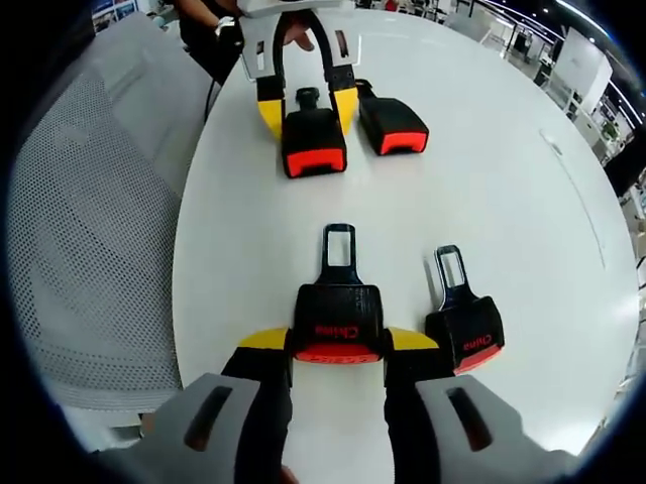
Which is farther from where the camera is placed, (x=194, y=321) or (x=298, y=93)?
(x=298, y=93)

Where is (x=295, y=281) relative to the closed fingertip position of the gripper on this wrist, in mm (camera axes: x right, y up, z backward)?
(-27, 34, -10)

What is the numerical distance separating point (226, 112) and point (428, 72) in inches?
14.20

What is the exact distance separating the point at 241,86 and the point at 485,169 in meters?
0.362

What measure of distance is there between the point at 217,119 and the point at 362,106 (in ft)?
0.602

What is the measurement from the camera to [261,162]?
178 mm

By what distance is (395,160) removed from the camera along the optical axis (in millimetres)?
178

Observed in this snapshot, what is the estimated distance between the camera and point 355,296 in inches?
4.69

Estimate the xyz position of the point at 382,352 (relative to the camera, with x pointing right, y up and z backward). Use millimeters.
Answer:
(27, -60, -101)

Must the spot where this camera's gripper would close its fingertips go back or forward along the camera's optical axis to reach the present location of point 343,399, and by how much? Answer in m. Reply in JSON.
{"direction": "back", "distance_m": 0.020}

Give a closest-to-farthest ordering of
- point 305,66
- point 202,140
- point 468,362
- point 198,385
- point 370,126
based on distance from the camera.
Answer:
point 198,385 → point 468,362 → point 370,126 → point 202,140 → point 305,66

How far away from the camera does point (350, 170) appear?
17.2 cm

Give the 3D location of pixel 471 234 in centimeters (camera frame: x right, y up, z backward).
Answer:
(11.6, 0.5, -14.9)

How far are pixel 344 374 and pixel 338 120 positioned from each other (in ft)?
0.651

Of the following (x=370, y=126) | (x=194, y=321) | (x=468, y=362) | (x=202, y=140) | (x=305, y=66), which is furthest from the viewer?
(x=305, y=66)

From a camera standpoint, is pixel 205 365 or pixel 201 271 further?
pixel 201 271

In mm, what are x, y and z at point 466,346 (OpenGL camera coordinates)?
(80, -63, -96)

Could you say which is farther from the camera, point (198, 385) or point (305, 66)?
point (305, 66)

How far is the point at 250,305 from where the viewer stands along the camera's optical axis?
129mm

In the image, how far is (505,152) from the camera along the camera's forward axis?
19.5 centimetres

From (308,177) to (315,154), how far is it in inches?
0.89

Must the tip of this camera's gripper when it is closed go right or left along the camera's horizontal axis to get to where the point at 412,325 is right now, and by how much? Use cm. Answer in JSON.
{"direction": "right", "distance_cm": 4.8}

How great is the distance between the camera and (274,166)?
0.176 metres

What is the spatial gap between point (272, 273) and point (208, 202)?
0.090 meters

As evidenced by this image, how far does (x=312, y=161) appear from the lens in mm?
158

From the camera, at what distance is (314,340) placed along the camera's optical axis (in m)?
0.105

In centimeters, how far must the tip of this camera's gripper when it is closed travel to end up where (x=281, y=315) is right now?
3.8
